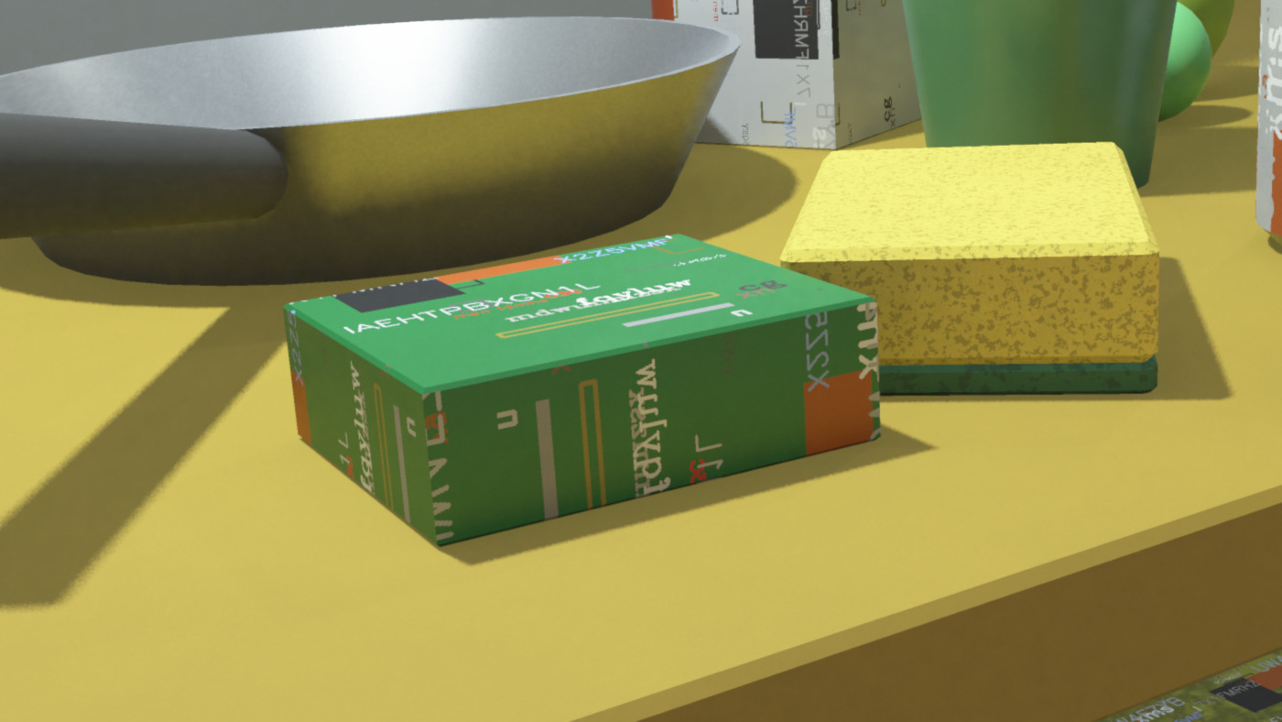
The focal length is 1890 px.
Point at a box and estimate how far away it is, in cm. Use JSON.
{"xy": [580, 381], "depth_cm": 31.3}
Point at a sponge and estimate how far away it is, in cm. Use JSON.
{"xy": [991, 266], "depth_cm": 35.9}
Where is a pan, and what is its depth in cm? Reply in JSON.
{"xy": [353, 168], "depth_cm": 47.2}
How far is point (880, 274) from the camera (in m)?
0.363
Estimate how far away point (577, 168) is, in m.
0.502
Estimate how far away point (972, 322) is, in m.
0.363
